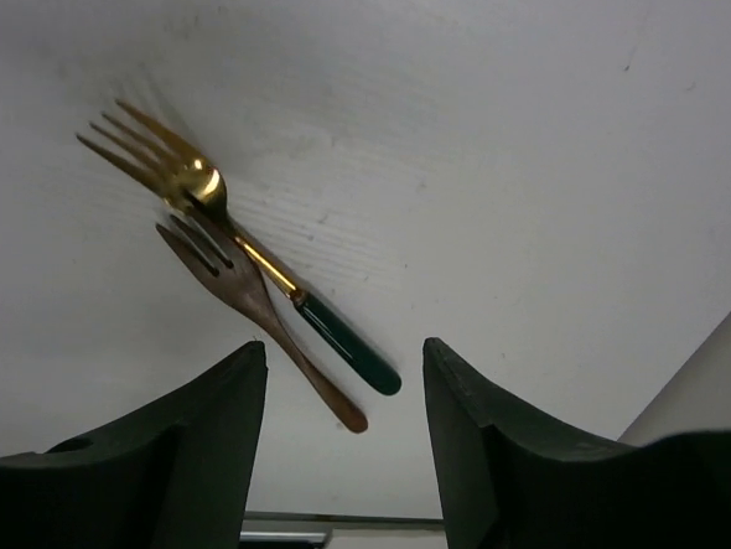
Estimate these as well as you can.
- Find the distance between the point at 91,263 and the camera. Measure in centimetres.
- It's 19.6 centimetres away.
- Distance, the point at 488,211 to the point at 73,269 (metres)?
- Somewhere around 0.180 metres.
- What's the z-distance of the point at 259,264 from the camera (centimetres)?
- 21.2 centimetres, roughly.
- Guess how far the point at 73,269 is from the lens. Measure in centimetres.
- The point at 73,269 sits about 19.5 centimetres away.
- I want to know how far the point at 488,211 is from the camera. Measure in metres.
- It's roughly 0.229 metres from the lens.
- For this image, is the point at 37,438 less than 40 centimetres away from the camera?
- Yes
